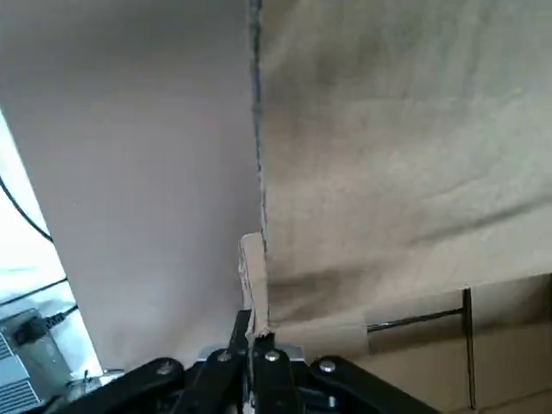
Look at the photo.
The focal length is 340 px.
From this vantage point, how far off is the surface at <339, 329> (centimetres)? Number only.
22.5
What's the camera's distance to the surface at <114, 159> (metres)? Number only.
0.413
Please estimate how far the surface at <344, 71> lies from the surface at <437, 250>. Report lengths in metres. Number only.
0.089
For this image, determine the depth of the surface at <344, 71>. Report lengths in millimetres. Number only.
118
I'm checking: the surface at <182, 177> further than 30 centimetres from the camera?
yes
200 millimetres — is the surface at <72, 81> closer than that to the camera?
no
